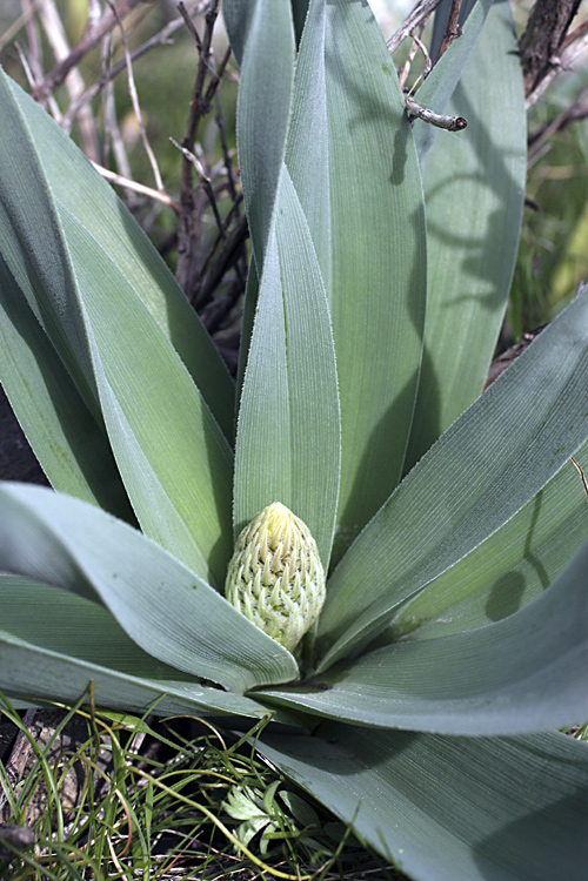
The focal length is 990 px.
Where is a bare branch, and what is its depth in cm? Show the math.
Location: (138, 187)
Edge pixels: (92, 163), (179, 207)
Size in pixels = √((179 - 92)² + (207 - 163)²) = 97 px
Real size ≈ 6.4 cm
Depth = focal length · real size / size in pixels = 990 · 6.4 / 97 = 65.3 cm
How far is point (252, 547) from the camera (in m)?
0.446
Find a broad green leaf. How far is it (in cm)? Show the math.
Location: (291, 387)
Edge pixels: (287, 172), (322, 559)
Size in pixels = √((322 - 287)² + (559 - 172)²) = 389 px
Real size ≈ 19.0 cm
Depth = focal length · real size / size in pixels = 990 · 19.0 / 389 = 48.4 cm
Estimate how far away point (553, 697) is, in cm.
34.6
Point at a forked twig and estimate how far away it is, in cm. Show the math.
Location: (434, 116)
Edge pixels: (406, 106), (466, 127)
Size in pixels = √((466 - 406)² + (127 - 106)²) = 64 px
Real size ≈ 3.0 cm
Depth = focal length · real size / size in pixels = 990 · 3.0 / 64 = 46.4 cm
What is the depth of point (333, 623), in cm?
49.6
